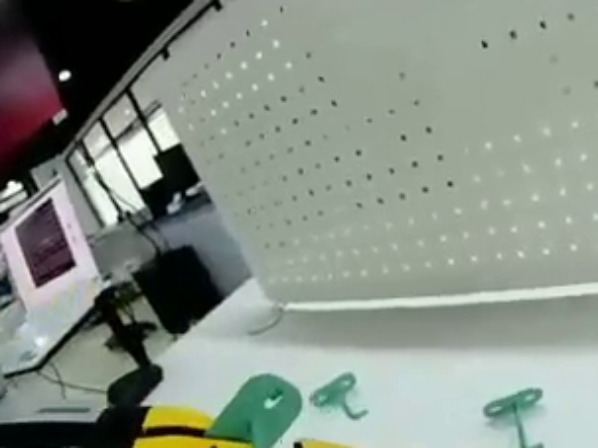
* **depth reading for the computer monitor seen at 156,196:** 299 cm
